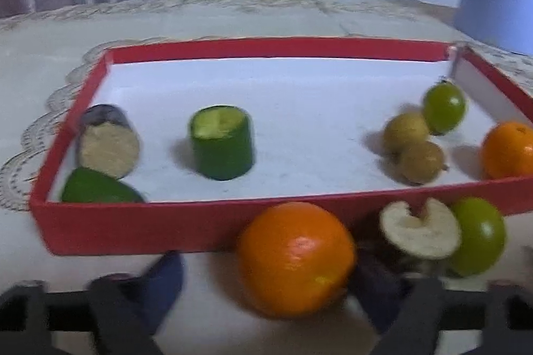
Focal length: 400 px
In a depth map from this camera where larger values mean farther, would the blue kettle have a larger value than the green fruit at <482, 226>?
Yes
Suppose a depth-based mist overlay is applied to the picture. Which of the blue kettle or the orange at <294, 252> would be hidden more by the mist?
The blue kettle
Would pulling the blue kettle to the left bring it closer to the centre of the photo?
Yes
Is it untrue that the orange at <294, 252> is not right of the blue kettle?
No
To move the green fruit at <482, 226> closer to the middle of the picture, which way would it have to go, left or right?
Left
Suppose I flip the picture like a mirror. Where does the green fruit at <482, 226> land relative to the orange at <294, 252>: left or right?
Left
